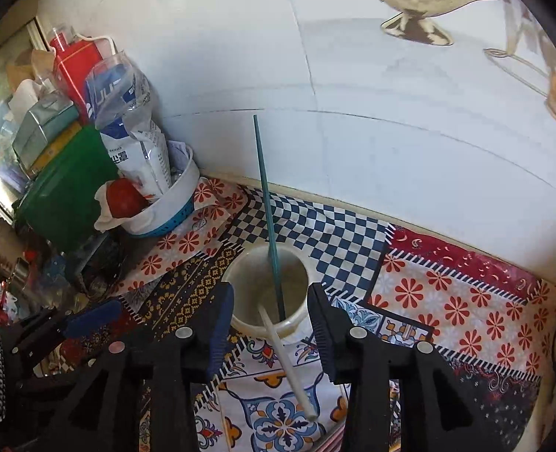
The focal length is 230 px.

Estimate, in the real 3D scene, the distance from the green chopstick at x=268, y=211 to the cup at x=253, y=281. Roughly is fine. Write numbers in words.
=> three inches
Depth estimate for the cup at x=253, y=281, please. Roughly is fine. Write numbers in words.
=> nine inches
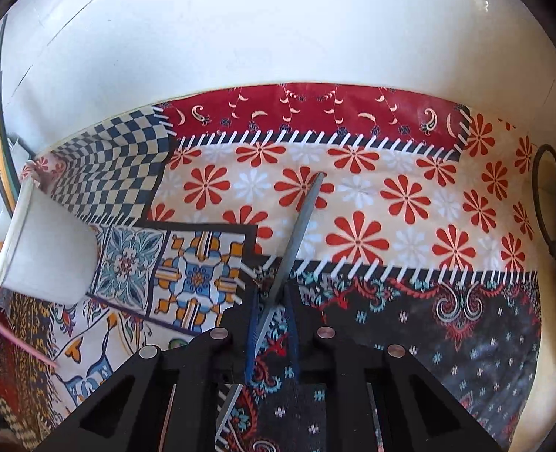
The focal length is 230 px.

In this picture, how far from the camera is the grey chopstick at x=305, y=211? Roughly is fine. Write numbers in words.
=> six inches
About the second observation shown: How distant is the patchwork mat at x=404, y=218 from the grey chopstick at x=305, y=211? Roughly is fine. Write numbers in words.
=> three inches
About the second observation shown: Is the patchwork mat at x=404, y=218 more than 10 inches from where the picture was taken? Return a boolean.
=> false
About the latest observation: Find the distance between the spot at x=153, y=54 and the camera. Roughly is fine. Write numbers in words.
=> five inches
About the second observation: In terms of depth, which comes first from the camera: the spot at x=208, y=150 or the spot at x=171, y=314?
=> the spot at x=171, y=314
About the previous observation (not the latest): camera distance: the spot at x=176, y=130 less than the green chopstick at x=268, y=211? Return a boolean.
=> false
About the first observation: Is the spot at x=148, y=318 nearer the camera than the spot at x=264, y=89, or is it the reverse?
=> the spot at x=264, y=89
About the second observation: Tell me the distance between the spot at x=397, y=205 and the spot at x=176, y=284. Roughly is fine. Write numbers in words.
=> six inches
